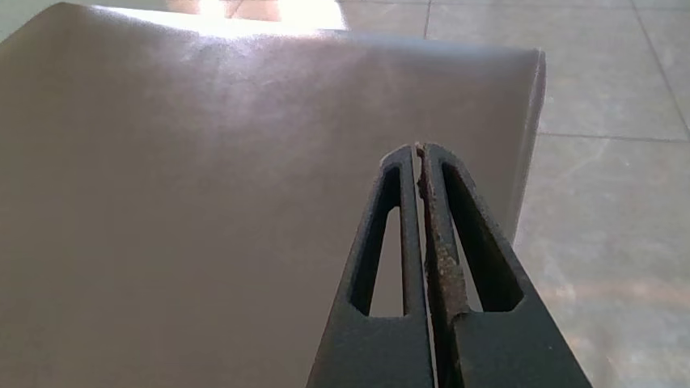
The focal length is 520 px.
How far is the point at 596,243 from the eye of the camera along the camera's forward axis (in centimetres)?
89.5

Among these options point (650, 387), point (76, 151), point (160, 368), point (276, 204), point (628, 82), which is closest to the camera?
point (160, 368)

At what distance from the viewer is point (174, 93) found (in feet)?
1.057

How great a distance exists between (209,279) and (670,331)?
2.629 feet

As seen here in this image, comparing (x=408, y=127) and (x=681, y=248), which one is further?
(x=681, y=248)

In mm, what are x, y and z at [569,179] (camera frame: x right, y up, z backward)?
(453, 28, -1007)

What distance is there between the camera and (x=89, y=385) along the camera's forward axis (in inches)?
7.98

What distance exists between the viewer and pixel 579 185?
3.257 feet

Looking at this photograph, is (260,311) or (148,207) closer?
(260,311)

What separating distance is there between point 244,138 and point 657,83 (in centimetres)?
123.0

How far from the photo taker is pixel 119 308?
22.2 cm

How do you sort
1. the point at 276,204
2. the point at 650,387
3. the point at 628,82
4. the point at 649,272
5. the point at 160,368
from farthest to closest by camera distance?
the point at 628,82 > the point at 649,272 > the point at 650,387 > the point at 276,204 > the point at 160,368

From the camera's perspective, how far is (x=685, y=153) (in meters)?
1.018

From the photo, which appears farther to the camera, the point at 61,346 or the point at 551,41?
the point at 551,41

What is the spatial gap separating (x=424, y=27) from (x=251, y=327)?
4.569 feet

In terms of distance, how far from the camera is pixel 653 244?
0.880 meters

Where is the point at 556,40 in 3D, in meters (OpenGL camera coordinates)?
(0.577, 0.416, -1.357)

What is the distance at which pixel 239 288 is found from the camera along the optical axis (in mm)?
221

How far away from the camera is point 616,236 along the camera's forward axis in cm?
90.0

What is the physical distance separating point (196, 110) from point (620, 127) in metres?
1.052

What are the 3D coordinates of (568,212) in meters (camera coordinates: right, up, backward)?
(0.424, -0.035, -0.952)

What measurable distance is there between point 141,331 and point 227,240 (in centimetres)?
5.1

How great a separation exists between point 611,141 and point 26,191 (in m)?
1.088
